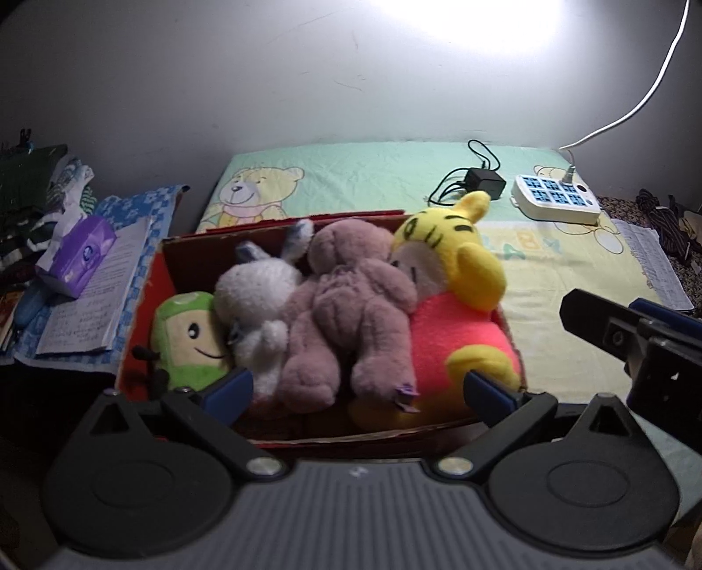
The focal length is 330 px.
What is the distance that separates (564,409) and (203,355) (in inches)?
9.33

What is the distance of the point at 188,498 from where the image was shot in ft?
0.145

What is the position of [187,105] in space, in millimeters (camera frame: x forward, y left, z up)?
(528, 364, 386)

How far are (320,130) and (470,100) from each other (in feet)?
1.072

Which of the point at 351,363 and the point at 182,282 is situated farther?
the point at 182,282

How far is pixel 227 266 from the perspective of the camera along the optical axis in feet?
1.009

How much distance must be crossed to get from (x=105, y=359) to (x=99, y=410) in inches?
15.93

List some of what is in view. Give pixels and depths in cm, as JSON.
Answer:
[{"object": "red box", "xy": [158, 281], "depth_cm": 26.7}, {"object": "bear-print sheet", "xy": [369, 176], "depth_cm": 56.7}]

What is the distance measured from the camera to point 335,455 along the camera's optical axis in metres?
0.187

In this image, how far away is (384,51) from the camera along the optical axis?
1.621 ft

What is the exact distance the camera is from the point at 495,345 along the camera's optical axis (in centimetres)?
19.3

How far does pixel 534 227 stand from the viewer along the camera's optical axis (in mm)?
486

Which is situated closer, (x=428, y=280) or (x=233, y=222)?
(x=428, y=280)

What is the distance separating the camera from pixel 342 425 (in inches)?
9.70

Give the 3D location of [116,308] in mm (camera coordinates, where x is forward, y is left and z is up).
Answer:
(395, 375, -26)

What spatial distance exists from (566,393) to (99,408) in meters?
0.408

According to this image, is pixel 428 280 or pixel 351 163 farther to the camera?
pixel 351 163

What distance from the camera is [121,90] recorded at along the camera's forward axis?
1.477ft
